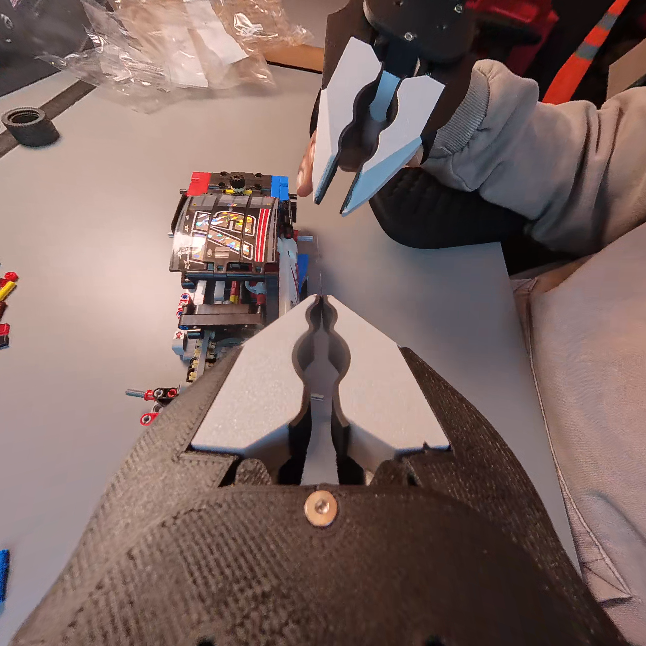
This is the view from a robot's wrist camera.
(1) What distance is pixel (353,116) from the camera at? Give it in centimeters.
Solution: 16.0 centimetres
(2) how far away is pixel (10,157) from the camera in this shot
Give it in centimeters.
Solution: 30.8 centimetres
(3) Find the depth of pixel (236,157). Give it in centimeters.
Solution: 35.0 centimetres
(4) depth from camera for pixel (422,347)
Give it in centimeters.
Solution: 23.9 centimetres
